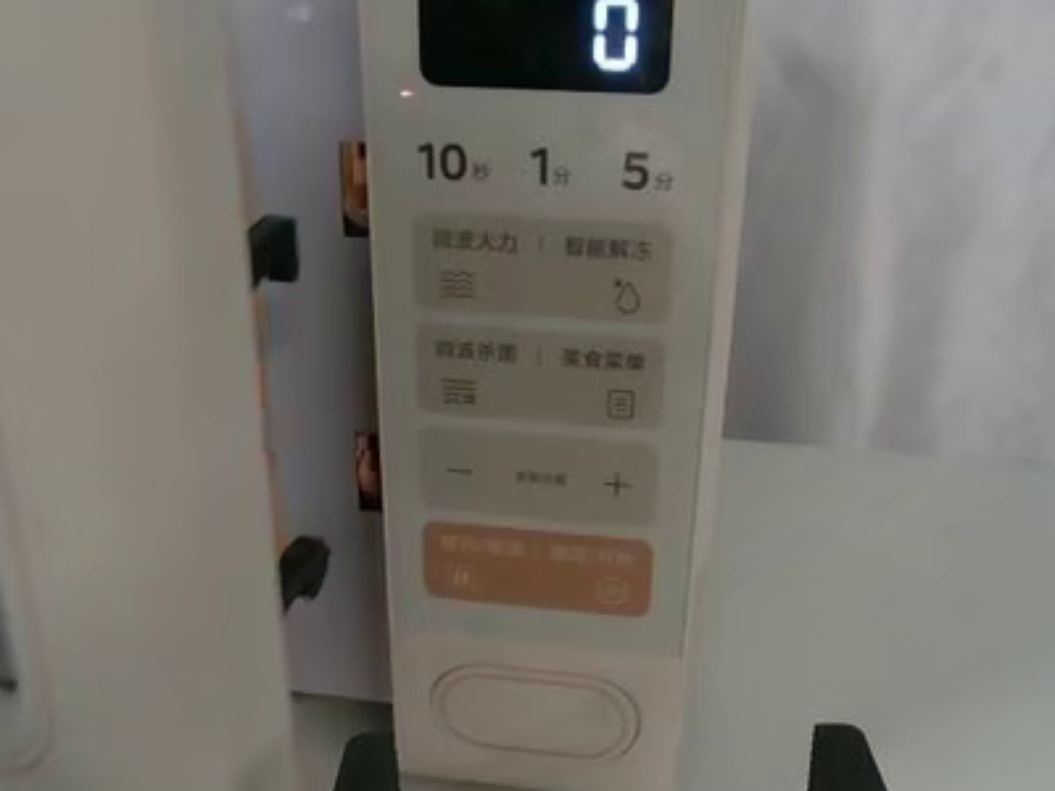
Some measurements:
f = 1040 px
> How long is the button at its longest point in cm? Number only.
5.7
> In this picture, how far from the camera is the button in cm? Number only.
28.4
